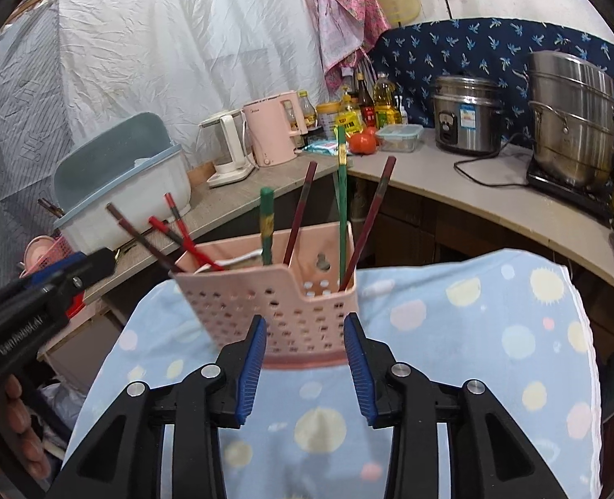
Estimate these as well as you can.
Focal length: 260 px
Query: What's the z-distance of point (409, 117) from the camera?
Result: 1110 mm, roughly.
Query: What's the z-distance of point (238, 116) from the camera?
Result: 723 mm, roughly.
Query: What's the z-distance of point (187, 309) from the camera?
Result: 392 mm, roughly.
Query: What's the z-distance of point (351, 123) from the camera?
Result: 869 mm, roughly.
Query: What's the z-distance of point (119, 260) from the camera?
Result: 526 mm, roughly.
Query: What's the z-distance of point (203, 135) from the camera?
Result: 806 mm, roughly.
